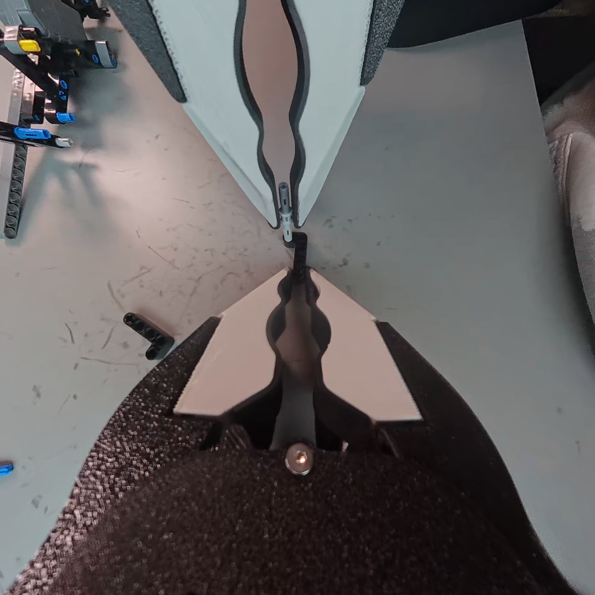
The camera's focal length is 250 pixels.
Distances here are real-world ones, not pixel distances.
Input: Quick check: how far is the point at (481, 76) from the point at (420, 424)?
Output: 25.0 cm
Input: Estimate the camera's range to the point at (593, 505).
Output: 12.3 cm
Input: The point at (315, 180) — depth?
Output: 11.2 cm
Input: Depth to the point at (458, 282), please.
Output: 15.1 cm
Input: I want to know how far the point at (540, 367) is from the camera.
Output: 13.9 cm
